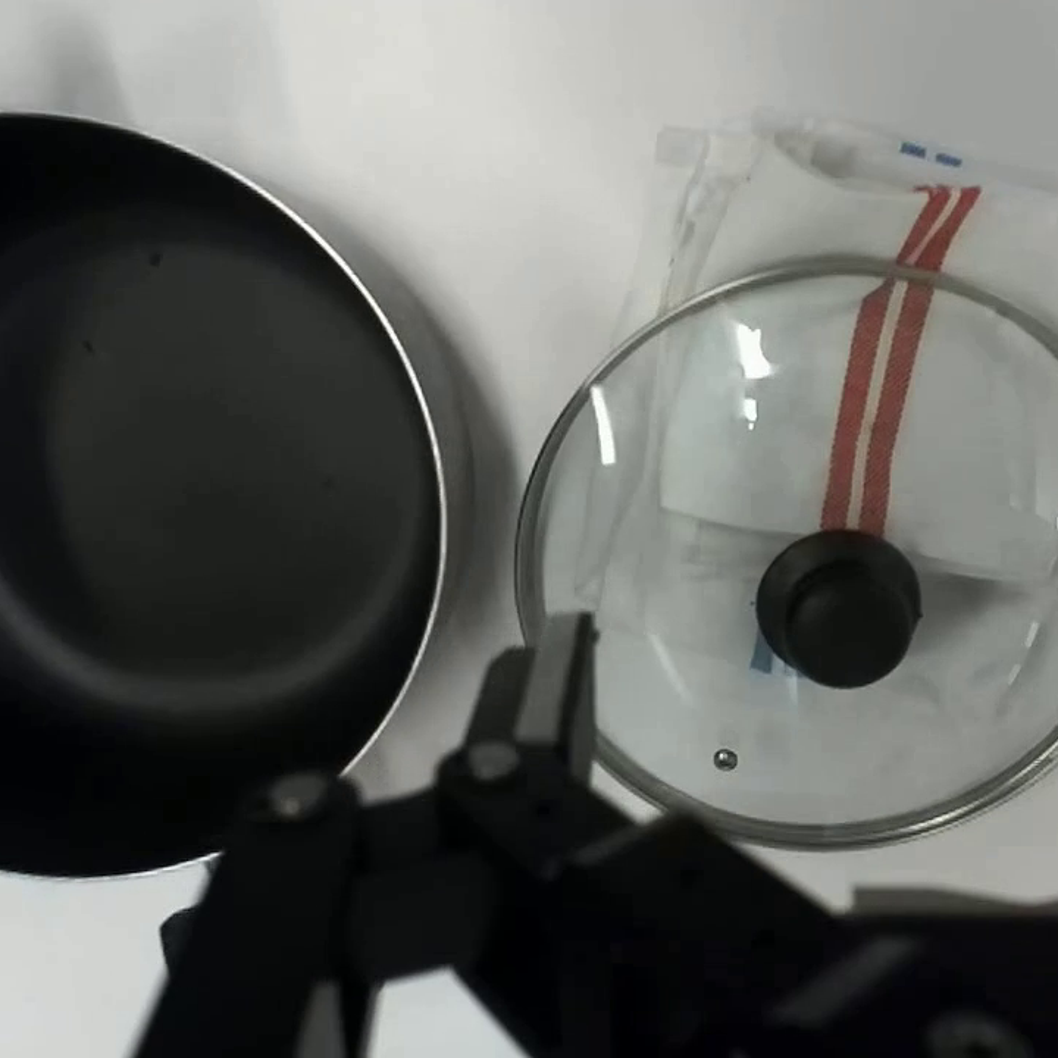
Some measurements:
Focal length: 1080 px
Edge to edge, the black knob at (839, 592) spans 61mm.
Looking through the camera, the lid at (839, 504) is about 420mm away.
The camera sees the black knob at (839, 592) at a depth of 401mm.
